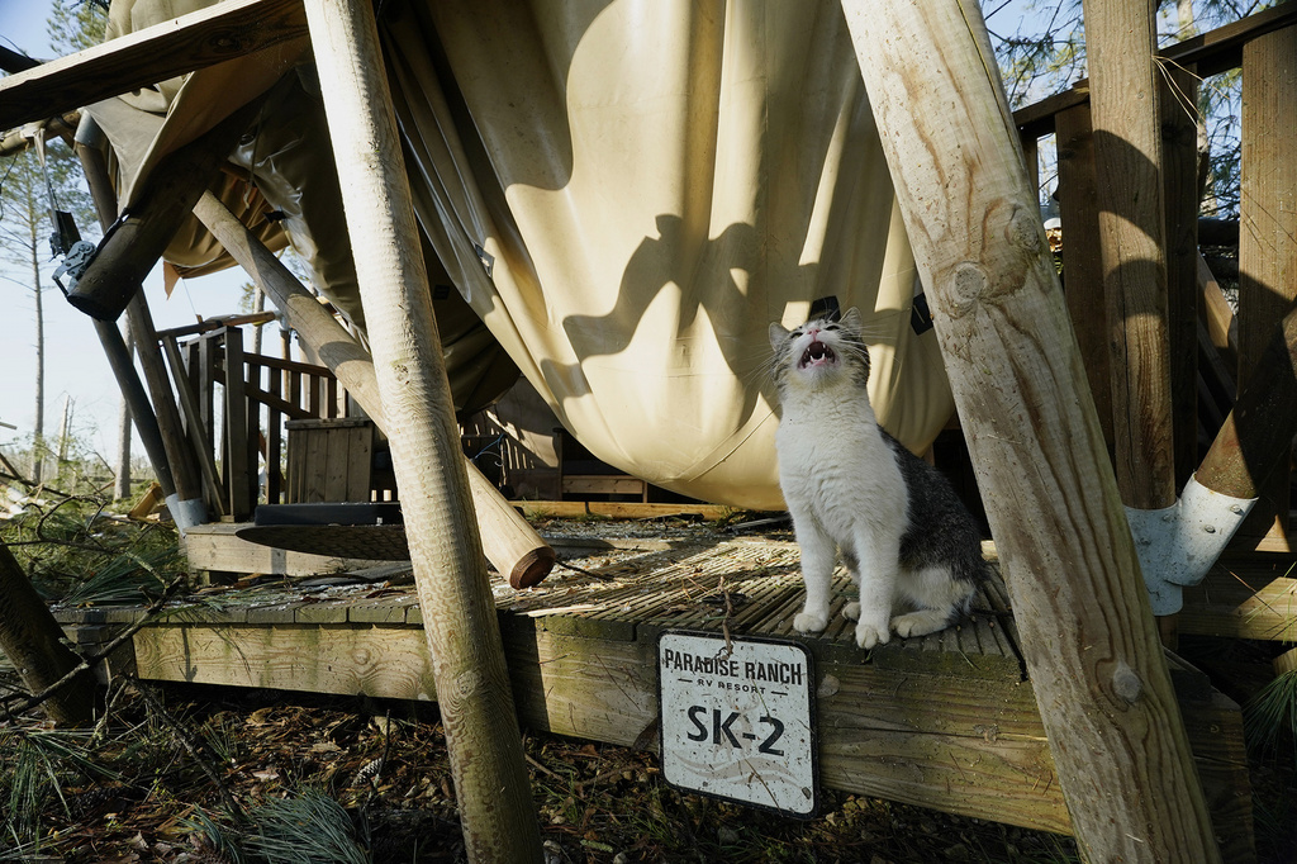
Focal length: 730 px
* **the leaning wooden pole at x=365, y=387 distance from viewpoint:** 1.97 m.
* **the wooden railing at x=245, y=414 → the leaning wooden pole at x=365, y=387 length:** 1.62 m.
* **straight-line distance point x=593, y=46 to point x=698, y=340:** 0.76 m.
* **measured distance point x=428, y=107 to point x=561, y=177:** 0.50 m.
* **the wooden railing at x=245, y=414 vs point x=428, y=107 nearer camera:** Point x=428, y=107.
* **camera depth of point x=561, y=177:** 1.94 m.
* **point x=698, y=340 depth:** 1.89 m.
